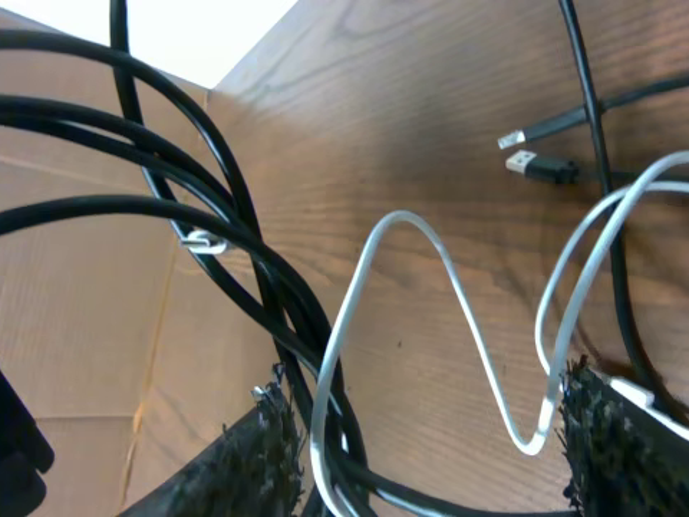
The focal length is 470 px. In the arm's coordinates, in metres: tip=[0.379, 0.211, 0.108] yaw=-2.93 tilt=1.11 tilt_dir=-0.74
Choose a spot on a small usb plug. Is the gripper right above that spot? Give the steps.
Small usb plug: pixel (547, 170)
Where the gripper would land: (659, 437)
Gap right in the image ≈ -0.026 m
Gap up in the image ≈ 0.119 m
Image right, in the arm's axes = (cos(yaw), sin(yaw)) = (cos(-2.93), sin(-2.93)) = (-0.978, -0.210)
Image up, in the arm's axes = (-sin(yaw), cos(yaw)) = (0.210, -0.978)
Move = gap right × image right + gap up × image up = -0.026 × (-0.978, -0.210) + 0.119 × (0.210, -0.978) = (0.050, -0.111) m
New position = tip + move = (0.379, 0.211) + (0.050, -0.111) = (0.429, 0.100) m
Length of the move = √(0.050² + (-0.111)²) = 0.122 m
Lined up (within 0.02 m)? 0.122 ≥ 0.02, so no
